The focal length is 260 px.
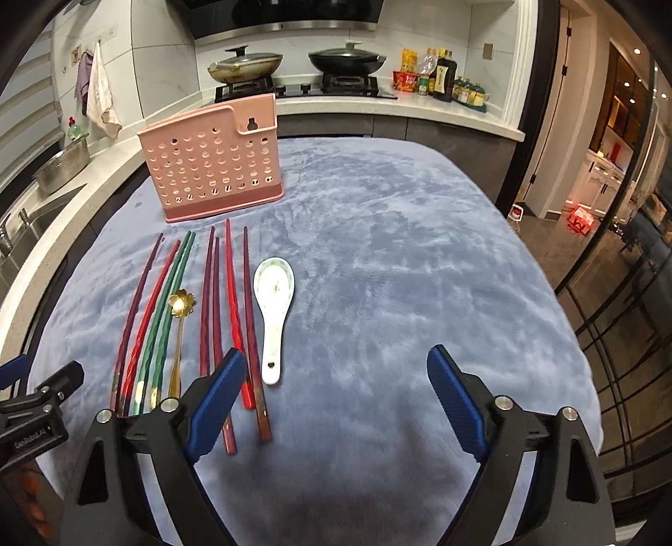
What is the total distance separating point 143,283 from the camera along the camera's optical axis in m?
0.241

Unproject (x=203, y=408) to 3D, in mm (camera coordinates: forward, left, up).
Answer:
(68, 42, -40)

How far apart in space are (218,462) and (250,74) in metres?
1.139

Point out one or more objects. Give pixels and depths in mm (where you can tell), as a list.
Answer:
- white ceramic spoon (274, 303): 225 mm
- glass door (608, 251)
- gold flower spoon (181, 304): 219 mm
- pink perforated utensil holder (214, 164): 283 mm

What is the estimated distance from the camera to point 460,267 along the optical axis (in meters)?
0.259

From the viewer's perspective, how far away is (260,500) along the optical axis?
12.3cm

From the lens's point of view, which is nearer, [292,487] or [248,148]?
[292,487]

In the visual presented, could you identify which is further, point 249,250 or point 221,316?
point 249,250

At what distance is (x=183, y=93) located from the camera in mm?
822

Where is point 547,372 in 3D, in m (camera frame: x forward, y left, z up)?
(0.173, -0.196, -0.084)

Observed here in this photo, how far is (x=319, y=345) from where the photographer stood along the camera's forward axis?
0.205 m

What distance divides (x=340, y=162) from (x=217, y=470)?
18.12 inches

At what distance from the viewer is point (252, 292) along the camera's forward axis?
242mm

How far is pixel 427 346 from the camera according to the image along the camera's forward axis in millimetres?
202

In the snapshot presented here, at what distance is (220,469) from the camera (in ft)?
0.444

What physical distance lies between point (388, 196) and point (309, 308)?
20.7 cm

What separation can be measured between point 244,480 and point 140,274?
10.17 inches

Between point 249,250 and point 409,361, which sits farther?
point 249,250
